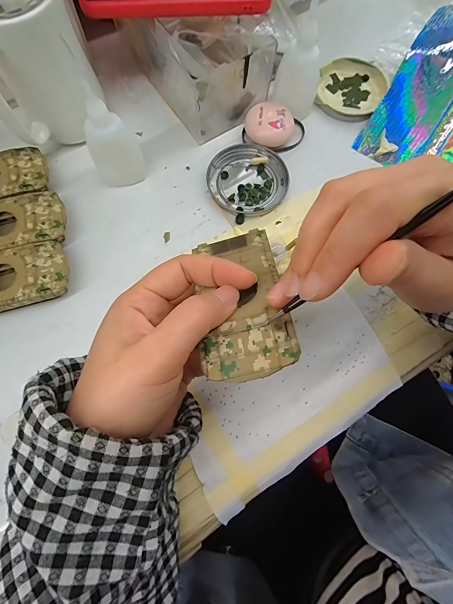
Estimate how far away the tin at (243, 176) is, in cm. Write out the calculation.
Opposite edges: (206, 180), (289, 180)
True span ≈ 8.3 cm
Span in pixels = 289 - 206 = 83 px
Focal length ≈ 310 px
Depth = focal length * true span / span in pixels = 310 * 8.3 / 83 = 31.0 cm
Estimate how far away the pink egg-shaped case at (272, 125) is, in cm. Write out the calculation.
Opposite edges: (244, 125), (294, 125)
True span ≈ 5.1 cm
Span in pixels = 294 - 244 = 50 px
Depth = focal length * true span / span in pixels = 310 * 5.1 / 50 = 31.6 cm
